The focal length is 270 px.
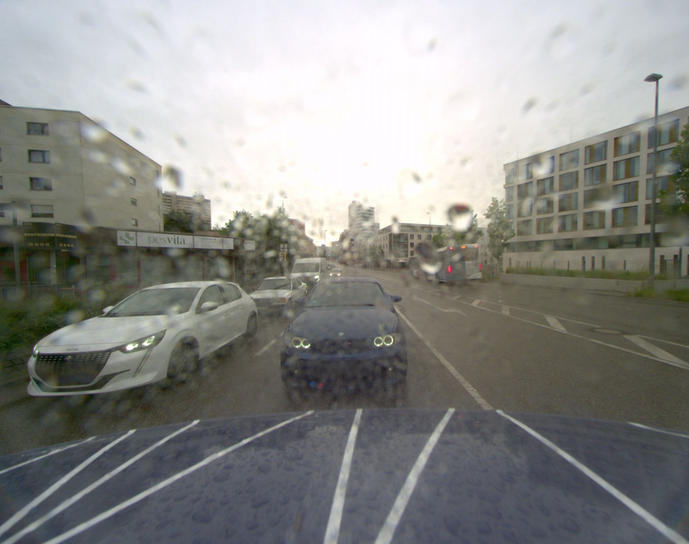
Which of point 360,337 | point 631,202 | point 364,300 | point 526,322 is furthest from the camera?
point 631,202

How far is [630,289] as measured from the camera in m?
12.6

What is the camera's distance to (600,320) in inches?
297

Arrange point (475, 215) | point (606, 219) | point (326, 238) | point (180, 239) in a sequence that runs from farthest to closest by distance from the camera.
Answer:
1. point (326, 238)
2. point (606, 219)
3. point (475, 215)
4. point (180, 239)

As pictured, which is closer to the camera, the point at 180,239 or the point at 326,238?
the point at 180,239

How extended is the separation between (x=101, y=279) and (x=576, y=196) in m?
56.7

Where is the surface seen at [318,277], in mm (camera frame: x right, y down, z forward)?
(-1631, 367, 17518)

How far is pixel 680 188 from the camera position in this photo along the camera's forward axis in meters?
10.7

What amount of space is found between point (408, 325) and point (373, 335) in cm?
464

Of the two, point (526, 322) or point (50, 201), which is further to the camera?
point (50, 201)

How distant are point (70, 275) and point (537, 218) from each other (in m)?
57.7

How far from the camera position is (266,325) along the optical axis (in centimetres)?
927

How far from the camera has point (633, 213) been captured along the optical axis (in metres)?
37.8

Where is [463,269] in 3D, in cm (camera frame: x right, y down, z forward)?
(865, -19, 1917)

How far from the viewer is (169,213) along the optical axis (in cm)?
6337

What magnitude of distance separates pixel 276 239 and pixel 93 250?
2989 cm

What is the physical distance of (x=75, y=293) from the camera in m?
16.3

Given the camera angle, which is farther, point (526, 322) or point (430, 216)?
point (430, 216)

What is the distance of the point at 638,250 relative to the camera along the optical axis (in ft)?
112

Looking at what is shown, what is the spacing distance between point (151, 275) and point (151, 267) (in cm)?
47

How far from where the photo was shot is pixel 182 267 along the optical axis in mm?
19227

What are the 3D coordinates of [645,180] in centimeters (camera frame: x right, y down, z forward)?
(3931, -1197, 3327)

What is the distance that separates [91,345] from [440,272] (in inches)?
859
